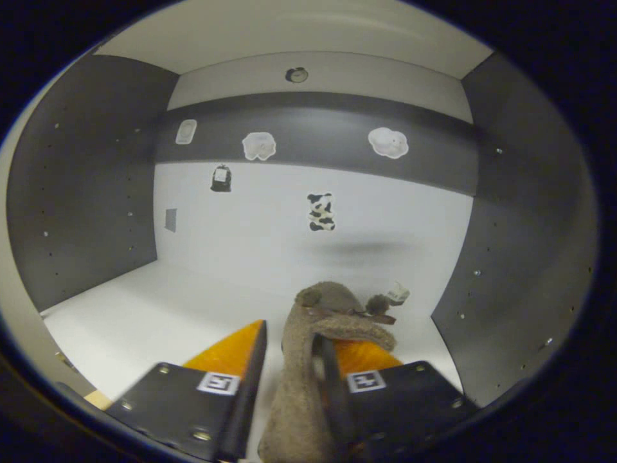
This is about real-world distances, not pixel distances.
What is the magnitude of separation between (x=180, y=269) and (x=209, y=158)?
23.0 centimetres

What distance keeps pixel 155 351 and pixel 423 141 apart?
0.419 m

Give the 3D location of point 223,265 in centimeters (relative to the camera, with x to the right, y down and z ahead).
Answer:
(-13.4, 6.1, 30.4)

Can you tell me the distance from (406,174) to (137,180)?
1.346ft

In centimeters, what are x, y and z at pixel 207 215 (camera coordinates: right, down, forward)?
(-15.2, -2.9, 28.3)

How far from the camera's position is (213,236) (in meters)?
0.291

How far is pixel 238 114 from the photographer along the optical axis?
0.233 meters

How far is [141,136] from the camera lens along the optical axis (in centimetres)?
22.2

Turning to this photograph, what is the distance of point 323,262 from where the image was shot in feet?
0.915

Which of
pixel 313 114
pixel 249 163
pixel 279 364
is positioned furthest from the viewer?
pixel 249 163

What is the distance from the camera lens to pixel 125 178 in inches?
8.73

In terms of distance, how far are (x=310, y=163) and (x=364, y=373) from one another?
0.798 ft

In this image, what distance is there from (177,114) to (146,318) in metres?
0.357

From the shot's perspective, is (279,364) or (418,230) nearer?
(279,364)

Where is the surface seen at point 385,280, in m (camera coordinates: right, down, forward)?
(0.111, 0.079, 0.274)

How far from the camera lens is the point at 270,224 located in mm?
274

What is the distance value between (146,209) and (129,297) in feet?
0.588

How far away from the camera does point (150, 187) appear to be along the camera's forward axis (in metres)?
0.280

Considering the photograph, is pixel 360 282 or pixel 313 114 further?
pixel 360 282

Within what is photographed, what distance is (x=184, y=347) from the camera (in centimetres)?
15.6

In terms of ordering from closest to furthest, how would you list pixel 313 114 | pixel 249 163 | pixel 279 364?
pixel 279 364 < pixel 313 114 < pixel 249 163

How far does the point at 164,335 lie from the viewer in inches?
6.37
